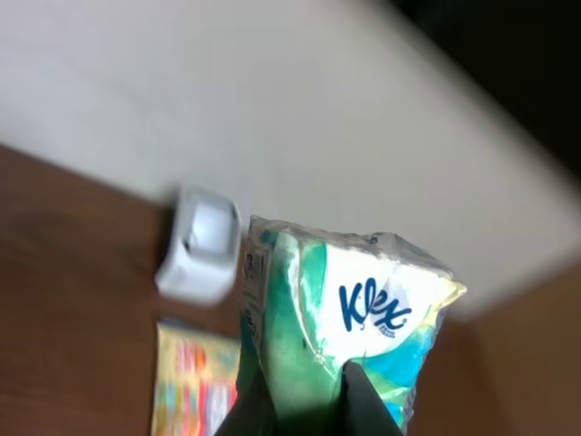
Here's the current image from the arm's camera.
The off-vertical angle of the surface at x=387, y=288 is 45 degrees.
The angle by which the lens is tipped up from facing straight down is 56 degrees.
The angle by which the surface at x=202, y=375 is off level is 14 degrees.
